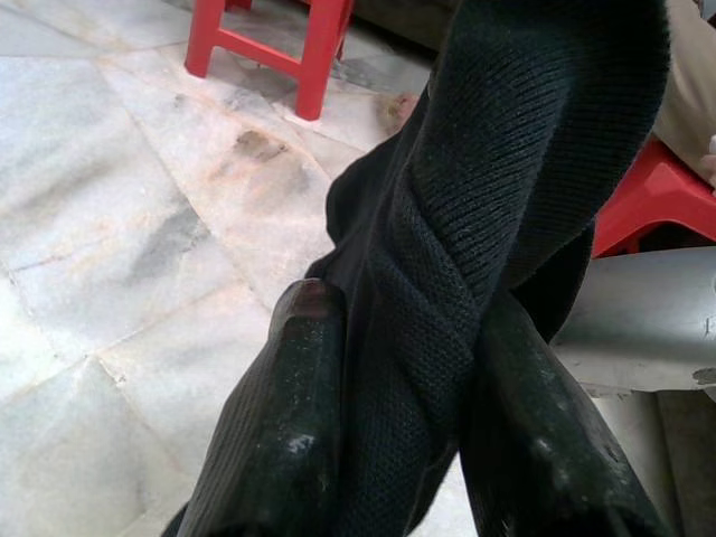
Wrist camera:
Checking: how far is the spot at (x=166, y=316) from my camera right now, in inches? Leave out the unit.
30.4

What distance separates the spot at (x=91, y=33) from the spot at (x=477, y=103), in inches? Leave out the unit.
49.0

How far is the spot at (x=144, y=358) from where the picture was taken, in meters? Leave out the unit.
0.727

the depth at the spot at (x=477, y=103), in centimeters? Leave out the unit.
6.4

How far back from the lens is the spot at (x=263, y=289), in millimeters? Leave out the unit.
867

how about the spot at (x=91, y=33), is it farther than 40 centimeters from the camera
Yep.

